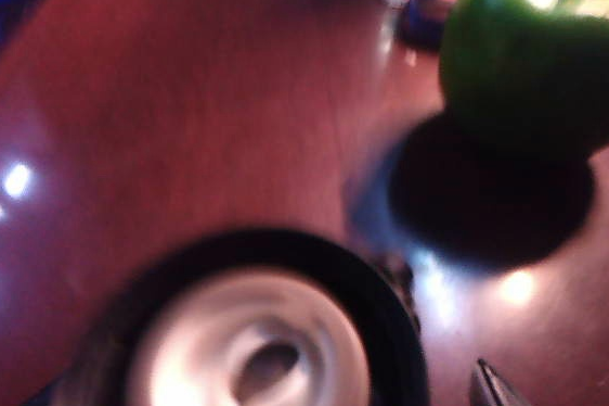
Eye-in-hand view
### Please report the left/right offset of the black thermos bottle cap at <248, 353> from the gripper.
0.2 inches left, more or less.

